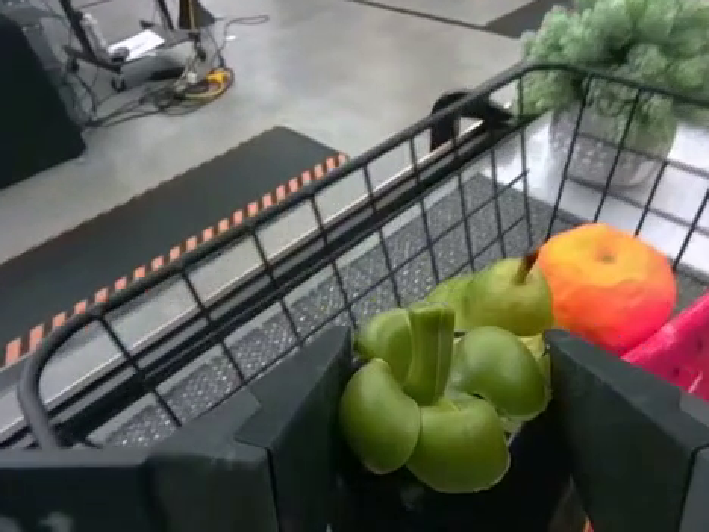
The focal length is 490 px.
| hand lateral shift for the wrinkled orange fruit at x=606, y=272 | 0.089 meters right. |
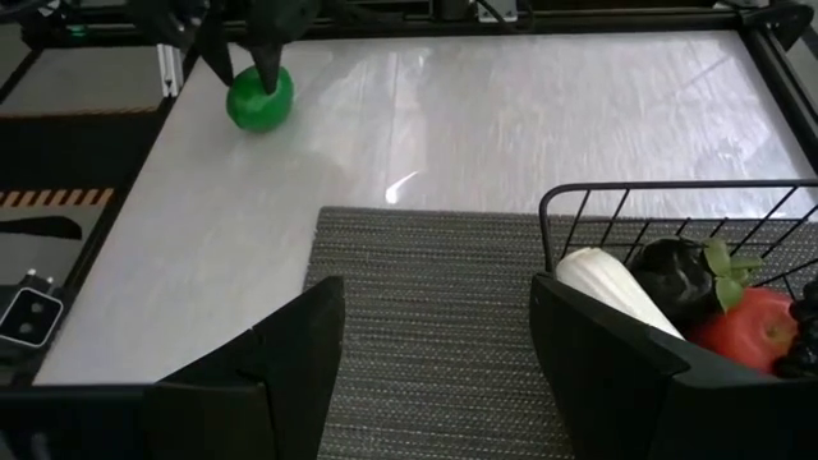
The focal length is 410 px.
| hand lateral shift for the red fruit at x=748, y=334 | 0.221 meters right. |
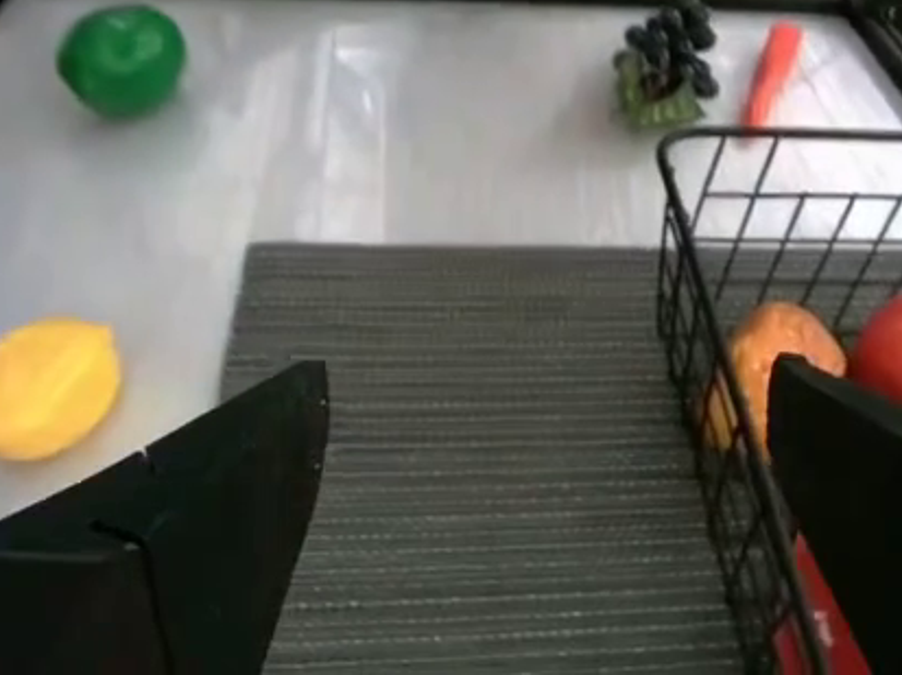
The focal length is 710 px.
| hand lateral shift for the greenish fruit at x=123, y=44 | 0.245 meters left. |
